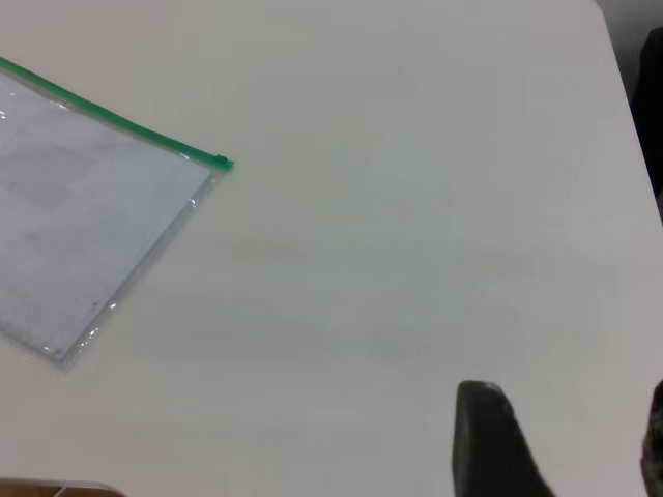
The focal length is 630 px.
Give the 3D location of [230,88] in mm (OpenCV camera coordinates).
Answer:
(-98, -170, 649)

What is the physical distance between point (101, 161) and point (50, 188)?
52 millimetres

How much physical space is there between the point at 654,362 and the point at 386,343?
0.680ft

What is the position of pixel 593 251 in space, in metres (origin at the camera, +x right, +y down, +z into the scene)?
(0.231, -0.002, 0.549)

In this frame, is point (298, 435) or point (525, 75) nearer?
point (298, 435)

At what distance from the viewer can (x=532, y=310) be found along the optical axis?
0.518 meters

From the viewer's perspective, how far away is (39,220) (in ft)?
1.844

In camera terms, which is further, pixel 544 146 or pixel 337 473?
pixel 544 146

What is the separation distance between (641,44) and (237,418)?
0.676 metres

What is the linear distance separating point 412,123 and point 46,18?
0.425 meters

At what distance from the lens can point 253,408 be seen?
1.554 feet

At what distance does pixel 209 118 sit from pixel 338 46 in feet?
0.550

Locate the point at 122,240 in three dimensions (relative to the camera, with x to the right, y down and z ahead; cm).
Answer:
(-17.7, -1.1, 55.1)

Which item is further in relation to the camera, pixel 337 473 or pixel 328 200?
pixel 328 200

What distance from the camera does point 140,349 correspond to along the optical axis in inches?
19.62

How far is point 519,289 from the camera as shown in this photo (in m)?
0.529

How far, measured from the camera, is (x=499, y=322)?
1.681 feet

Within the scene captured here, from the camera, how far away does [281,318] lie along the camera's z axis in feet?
1.684

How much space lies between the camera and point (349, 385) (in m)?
0.483

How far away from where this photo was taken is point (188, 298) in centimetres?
52.3

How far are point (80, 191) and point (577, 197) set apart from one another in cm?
45.4
